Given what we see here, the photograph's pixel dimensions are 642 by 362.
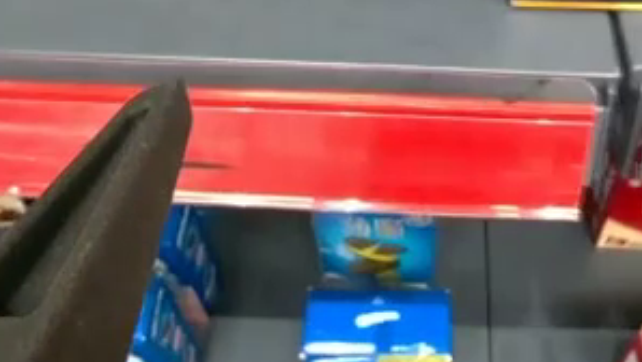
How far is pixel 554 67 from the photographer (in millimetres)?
207

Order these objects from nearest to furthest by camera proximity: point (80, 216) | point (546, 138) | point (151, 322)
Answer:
point (80, 216), point (546, 138), point (151, 322)

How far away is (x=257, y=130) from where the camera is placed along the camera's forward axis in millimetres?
224

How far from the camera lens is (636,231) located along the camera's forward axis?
23.57 inches

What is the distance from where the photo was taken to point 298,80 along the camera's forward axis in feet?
0.719

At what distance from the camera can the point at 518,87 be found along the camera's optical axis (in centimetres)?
20.8

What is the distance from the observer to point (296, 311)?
62.0cm

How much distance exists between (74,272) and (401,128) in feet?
0.469

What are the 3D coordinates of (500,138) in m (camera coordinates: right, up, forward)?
(0.056, 0.013, 0.212)

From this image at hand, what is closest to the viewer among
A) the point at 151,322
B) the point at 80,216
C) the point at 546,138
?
the point at 80,216

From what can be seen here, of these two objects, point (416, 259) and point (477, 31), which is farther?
point (416, 259)

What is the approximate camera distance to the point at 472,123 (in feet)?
0.693

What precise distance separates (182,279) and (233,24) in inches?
14.45

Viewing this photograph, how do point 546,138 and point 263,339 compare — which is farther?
point 263,339

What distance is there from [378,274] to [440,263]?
0.068 m

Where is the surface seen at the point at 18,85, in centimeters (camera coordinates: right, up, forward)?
(-9.4, 3.1, 23.2)

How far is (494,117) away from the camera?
8.23 inches

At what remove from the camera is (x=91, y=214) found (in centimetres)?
9.4

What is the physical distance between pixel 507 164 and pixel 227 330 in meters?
0.442

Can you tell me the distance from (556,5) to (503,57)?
0.095ft

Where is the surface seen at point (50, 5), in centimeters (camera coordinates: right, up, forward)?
(-8.9, 5.9, 24.4)

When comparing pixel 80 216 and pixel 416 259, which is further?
pixel 416 259

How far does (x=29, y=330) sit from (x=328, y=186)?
15.7 centimetres
